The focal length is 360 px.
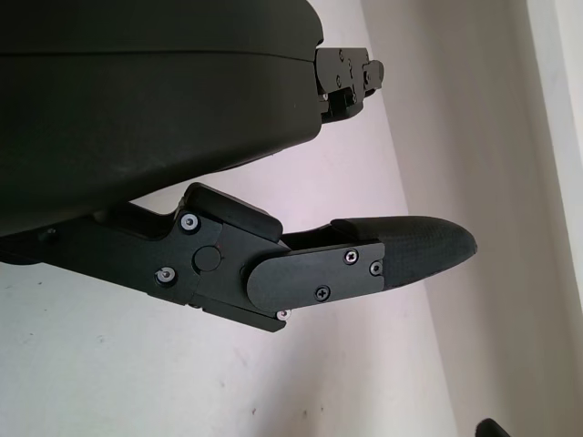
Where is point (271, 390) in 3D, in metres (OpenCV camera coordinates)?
(-0.009, 0.076, 0.155)

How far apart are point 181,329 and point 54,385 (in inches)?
1.61

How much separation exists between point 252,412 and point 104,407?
63mm

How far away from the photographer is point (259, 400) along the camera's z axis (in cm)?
14.8

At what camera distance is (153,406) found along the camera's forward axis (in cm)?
11.2

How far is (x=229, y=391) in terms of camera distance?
0.14 m

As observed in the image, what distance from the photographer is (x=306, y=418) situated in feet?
0.56

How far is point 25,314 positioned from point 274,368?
0.335ft

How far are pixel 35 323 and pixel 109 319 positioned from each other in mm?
19

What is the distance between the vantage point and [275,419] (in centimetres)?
15.4

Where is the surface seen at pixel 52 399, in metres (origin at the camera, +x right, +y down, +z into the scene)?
(-0.061, 0.047, 0.091)

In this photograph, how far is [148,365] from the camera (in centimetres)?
11.3

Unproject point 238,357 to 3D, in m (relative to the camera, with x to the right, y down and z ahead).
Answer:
(-0.021, 0.057, 0.144)

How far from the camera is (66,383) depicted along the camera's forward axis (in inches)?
3.69

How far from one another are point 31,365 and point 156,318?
3.6cm

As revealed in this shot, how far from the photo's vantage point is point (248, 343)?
149mm

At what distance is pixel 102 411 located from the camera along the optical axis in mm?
100
